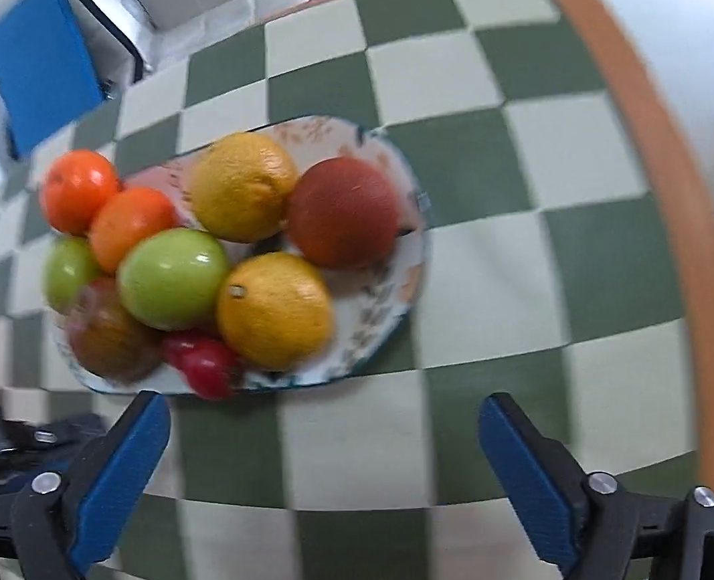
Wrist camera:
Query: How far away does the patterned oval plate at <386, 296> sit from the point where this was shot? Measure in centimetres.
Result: It's roughly 20.3 centimetres from the lens.
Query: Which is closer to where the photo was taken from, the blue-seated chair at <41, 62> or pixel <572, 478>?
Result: That would be pixel <572, 478>.
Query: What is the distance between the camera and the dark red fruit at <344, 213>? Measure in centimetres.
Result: Estimated at 17.5 centimetres.
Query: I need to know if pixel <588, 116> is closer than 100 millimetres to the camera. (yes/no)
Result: no
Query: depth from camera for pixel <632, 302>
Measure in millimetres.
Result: Roughly 185 millimetres from the viewpoint.
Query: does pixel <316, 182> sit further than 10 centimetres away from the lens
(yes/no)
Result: yes
